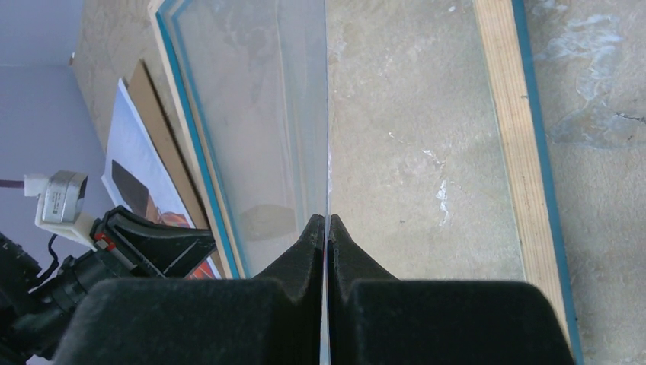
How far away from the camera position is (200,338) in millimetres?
31

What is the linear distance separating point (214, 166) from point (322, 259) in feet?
1.03

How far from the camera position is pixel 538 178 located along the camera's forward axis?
0.17 m

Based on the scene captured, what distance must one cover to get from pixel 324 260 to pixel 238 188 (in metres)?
0.28

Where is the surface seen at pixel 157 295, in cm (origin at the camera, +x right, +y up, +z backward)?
(-1.7, -1.1, -3.3)

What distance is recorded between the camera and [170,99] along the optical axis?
41.4 centimetres

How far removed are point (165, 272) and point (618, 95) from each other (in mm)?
392

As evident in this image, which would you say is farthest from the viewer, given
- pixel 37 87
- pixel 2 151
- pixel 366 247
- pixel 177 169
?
pixel 37 87

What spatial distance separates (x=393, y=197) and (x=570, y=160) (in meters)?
0.10

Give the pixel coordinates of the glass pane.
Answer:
(251, 114)

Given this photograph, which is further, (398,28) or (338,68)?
(338,68)

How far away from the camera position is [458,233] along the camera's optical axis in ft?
0.66

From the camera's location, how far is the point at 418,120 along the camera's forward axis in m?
0.20

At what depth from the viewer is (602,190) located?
15.0 centimetres

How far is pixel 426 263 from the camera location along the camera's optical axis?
22.3 cm

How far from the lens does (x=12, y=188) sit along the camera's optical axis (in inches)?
23.77

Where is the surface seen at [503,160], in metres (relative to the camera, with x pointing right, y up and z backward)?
(0.093, 0.014, -0.175)
